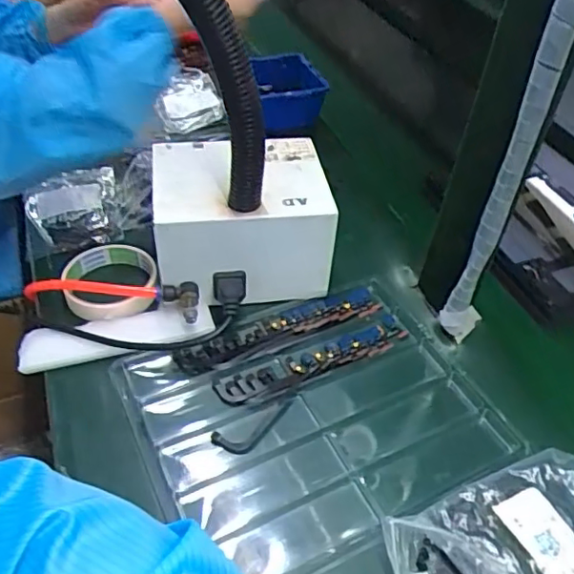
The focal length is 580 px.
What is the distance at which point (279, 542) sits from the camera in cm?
39.8

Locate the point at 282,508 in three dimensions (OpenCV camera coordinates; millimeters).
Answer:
(-3, 158, 413)

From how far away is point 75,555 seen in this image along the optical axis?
0.321m

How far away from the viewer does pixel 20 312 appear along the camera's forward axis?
0.797 m

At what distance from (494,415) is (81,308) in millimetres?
370

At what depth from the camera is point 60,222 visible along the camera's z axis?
63.5cm

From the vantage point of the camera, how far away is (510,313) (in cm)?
57.4

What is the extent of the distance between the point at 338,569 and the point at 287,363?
172 millimetres

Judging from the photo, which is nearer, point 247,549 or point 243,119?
point 247,549

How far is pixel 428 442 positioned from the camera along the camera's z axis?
0.459 m

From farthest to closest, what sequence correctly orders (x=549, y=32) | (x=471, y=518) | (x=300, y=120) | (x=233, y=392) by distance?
(x=300, y=120), (x=233, y=392), (x=471, y=518), (x=549, y=32)

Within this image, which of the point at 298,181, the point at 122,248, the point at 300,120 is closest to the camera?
the point at 298,181

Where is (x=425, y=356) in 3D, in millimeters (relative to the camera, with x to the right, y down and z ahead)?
(124, 62, 520)

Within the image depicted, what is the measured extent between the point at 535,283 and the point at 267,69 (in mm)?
431

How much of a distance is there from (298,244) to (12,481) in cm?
27.7

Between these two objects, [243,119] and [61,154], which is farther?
[61,154]

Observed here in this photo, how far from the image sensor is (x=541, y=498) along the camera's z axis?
412 mm

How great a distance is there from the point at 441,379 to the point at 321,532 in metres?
0.172

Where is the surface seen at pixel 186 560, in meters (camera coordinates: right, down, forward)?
(-0.058, 0.158, 0.336)

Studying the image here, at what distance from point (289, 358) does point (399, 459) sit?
0.124 metres

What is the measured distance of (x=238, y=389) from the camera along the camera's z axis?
48.3 centimetres

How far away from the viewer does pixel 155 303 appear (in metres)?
0.525

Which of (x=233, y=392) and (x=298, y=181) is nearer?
(x=233, y=392)
